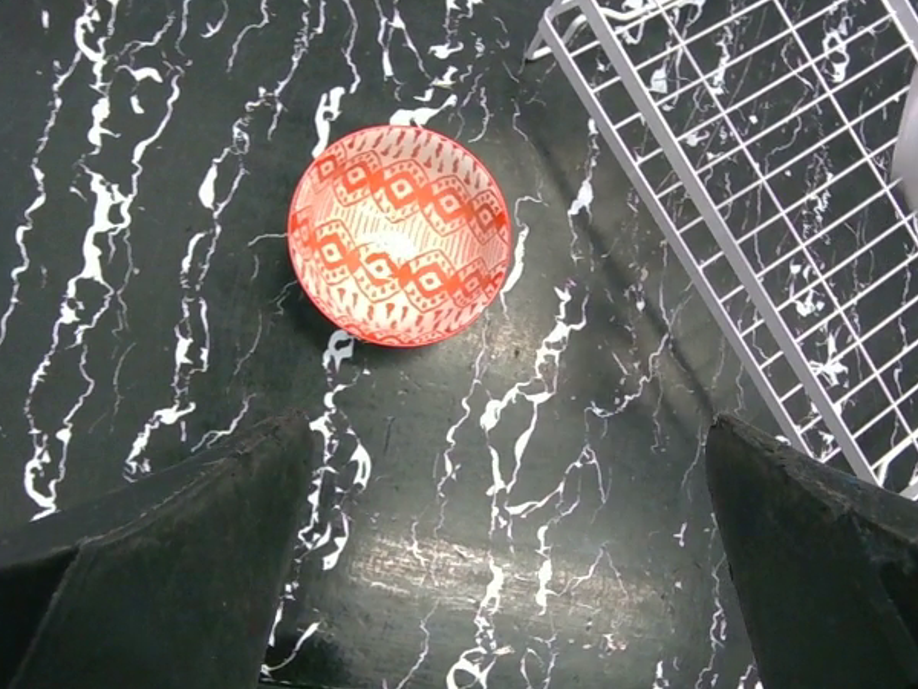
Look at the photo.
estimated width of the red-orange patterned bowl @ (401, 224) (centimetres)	12
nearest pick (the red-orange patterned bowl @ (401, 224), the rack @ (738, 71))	red-orange patterned bowl
